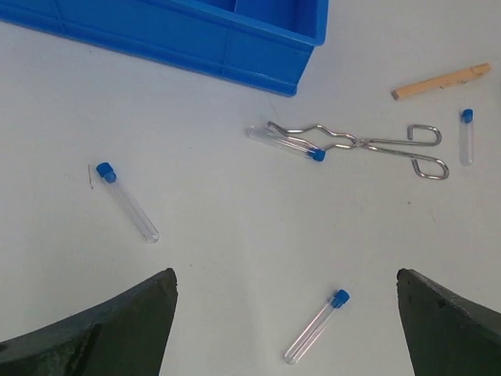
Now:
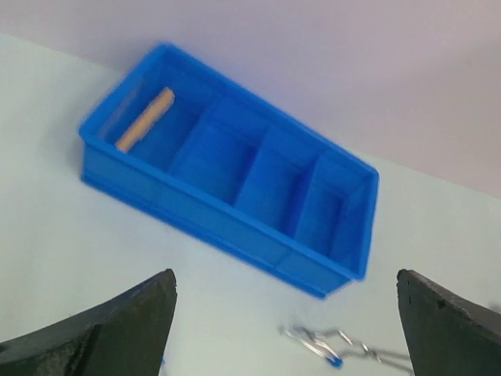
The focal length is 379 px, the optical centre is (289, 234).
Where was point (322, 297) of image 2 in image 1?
[291, 91]
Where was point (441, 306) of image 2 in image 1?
on the gripper
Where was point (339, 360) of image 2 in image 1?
[322, 151]
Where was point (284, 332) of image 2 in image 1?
[252, 134]
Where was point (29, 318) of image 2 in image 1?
out of view
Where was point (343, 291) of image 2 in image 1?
[316, 84]
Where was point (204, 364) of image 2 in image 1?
[164, 175]
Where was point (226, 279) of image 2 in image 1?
[171, 90]
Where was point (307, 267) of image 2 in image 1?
[254, 48]
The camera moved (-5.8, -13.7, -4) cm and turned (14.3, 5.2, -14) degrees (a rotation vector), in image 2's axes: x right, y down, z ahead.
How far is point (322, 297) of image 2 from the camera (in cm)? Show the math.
In image 1: (291, 91)
Lens distortion: small
Without the rotation = (291, 91) rotated by (-14.3, -5.2, 14) degrees = (279, 191)
Disparity in y = 191 - 297 = -106 px
Pixels from centre = 191 - 234 = -43 px
Depth = (focal length * move down - pixels from centre * move ahead) / disparity = (379 * (-13.7) - (-43) * (-4)) / (-106) = (-5192.3 - 172) / (-106) = -5364.3 / (-106) = 50.6 cm
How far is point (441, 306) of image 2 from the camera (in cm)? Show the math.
In image 1: it moves with the camera, so can't triangulate
Estimated depth ≈ 10.5 cm
